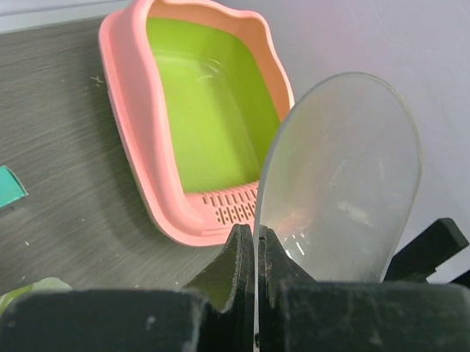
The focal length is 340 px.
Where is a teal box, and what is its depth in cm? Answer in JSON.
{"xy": [7, 190], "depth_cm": 35.4}
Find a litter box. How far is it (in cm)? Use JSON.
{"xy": [199, 89], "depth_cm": 61.1}
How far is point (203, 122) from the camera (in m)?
0.594
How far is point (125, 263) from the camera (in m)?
0.448
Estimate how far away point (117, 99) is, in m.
0.419
